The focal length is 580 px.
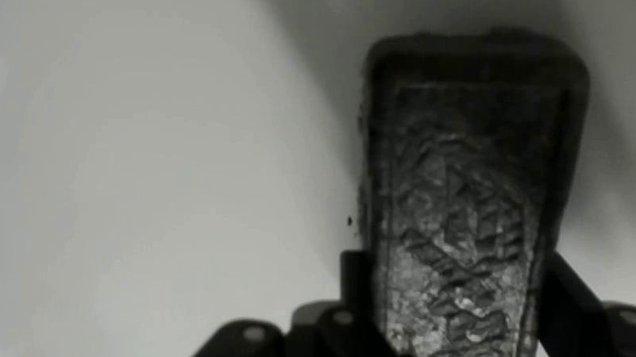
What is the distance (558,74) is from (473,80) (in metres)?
0.018

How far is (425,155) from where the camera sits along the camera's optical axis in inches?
5.29

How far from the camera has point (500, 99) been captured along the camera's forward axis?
0.128 m

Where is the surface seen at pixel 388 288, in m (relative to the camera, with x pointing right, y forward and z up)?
(0.018, 0.148, -0.028)

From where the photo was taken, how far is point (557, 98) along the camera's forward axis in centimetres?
12.7

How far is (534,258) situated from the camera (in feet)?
0.462

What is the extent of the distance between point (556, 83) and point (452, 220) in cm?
3.9

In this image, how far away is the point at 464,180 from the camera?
135 mm

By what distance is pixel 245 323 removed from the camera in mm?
119

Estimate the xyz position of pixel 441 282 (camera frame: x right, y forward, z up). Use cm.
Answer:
(3.1, 14.5, -2.7)

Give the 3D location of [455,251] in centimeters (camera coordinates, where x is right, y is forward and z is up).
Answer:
(3.4, 14.2, -1.8)

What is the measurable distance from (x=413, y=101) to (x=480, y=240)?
3.9 centimetres

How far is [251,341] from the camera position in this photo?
0.366ft

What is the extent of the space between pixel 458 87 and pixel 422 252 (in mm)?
41

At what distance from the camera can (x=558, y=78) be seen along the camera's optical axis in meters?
0.126

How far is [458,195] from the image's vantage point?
0.449 ft
